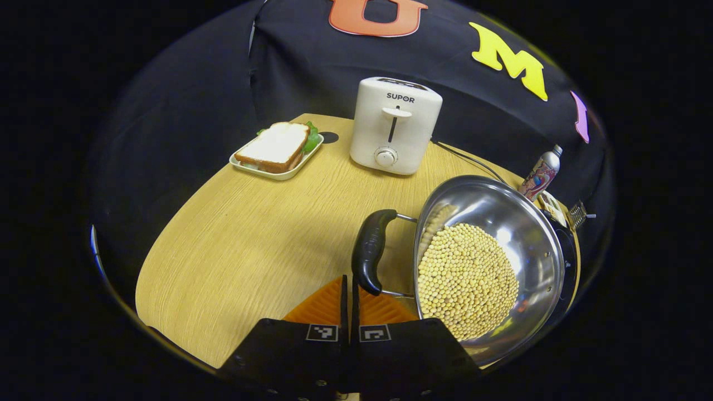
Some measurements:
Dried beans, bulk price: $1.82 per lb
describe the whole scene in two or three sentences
A wide fisheye view looks over a light wood-grain table holding a white toaster, a sandwich on a small tray and a shiny metal pot of pale yellow beans. A black gripper with orange fingers is at the bottom of the frame. Dark fabric with colourful letters hangs behind the table.

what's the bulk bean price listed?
$1.82 per lb

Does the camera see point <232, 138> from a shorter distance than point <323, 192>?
no

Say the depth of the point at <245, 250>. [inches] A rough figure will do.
6 inches

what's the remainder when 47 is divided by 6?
The remainder is 5, since 6 times 7 is 42.

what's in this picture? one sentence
A gripper's view of a wooden table with a sandwich, a white toaster and a steel pot full of beans, in front of a dark cloth backdrop.

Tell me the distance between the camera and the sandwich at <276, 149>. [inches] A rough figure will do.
9 inches

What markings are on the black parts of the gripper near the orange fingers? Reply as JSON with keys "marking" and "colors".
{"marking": "square fiducial-style tags", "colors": ["black", "white"]}

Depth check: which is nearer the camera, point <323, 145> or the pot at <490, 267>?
the pot at <490, 267>

